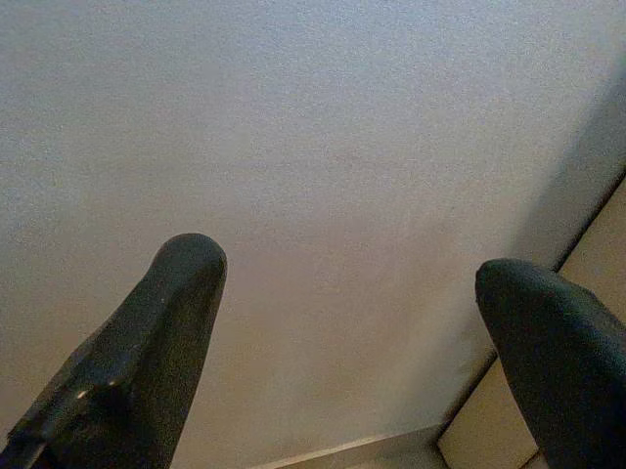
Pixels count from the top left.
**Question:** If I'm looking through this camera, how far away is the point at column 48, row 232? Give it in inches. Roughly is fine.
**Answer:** ~12 in

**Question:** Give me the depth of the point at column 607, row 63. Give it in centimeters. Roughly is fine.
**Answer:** ~39 cm

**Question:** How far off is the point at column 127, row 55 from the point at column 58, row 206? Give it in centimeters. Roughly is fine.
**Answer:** ~13 cm

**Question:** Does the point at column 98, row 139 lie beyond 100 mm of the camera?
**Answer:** yes

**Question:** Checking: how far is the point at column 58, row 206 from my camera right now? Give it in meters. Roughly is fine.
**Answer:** ~0.30 m

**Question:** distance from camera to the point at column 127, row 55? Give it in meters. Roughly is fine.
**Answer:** ~0.25 m

